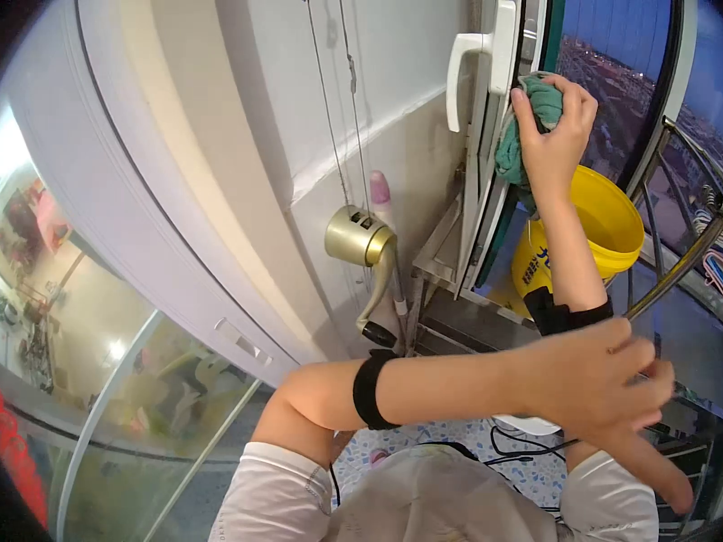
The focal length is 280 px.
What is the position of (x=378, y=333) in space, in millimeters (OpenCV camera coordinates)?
(25, 93, 409)

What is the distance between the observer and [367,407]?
0.217m

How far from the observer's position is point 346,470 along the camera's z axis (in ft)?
3.806

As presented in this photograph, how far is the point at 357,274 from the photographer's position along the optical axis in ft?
1.737

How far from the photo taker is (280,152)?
10.79 inches

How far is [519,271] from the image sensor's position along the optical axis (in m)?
0.566

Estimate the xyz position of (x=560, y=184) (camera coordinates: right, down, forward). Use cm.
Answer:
(19.0, -8.4, 20.8)

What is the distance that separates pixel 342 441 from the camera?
1243 mm

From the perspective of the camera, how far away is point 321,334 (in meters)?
0.496

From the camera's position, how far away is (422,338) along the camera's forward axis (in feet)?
3.917

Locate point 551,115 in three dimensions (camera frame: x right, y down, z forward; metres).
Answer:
(0.170, -0.143, 0.180)

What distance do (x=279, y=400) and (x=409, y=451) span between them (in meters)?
0.379

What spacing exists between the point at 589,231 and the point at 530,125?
398 mm

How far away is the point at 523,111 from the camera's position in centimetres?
20.8
